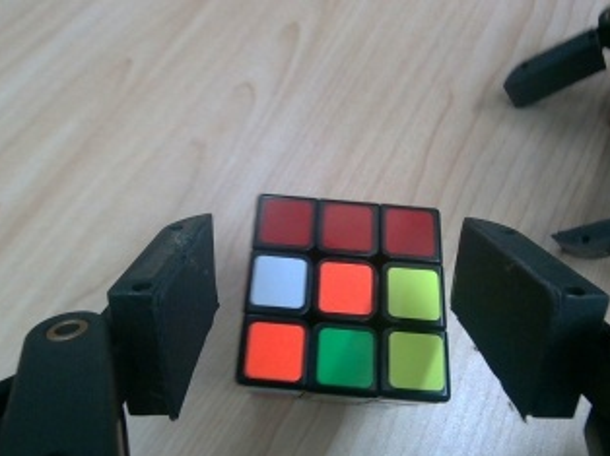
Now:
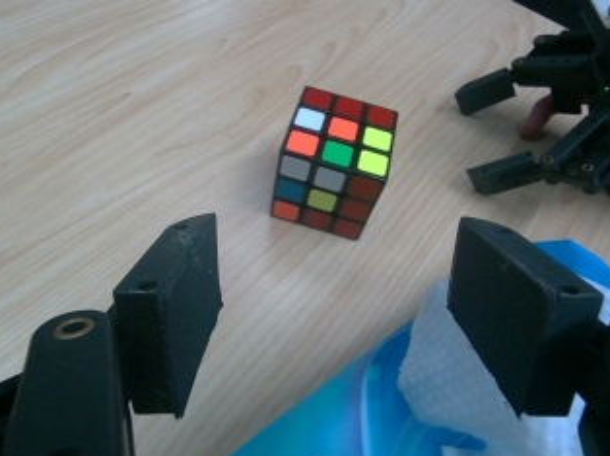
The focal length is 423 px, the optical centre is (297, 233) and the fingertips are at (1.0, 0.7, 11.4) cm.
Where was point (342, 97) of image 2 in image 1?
[332, 203]
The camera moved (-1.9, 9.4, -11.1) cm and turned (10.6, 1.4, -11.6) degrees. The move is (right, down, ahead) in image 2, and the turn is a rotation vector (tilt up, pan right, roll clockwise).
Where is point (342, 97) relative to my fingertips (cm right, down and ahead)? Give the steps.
In image 1: (332, 203)
Lens distortion: small
Corrected for the turn = (332, 203) rotated by (-10.6, -1.4, 11.6) degrees = (319, 288)
Shift in y = 288 - 97 = 191 px
Pixels from centre = 288 - 233 = 55 px
Depth = (focal length × move down - pixels from centre × move ahead) / shift = (423 × 9.4 - 55 × (-11.1)) / 191 = (3976.2 - (-610.5)) / 191 = 4586.7 / 191 = 24.0 cm
Right of the camera = (x - centre x) × depth / focal length = (342 - 297) × 24.0 / 423 = 2.6 cm
Down from the camera = (y - centre y) × depth / focal length = (97 - 233) × 24.0 / 423 = -7.7 cm
Offset = (right, down, depth) - fingertips = (2.6, -7.7, 24.0) - (1.0, 0.7, 11.4) = (1.6, -8.4, 12.6) cm
Would closing now pinch that exact spot? no
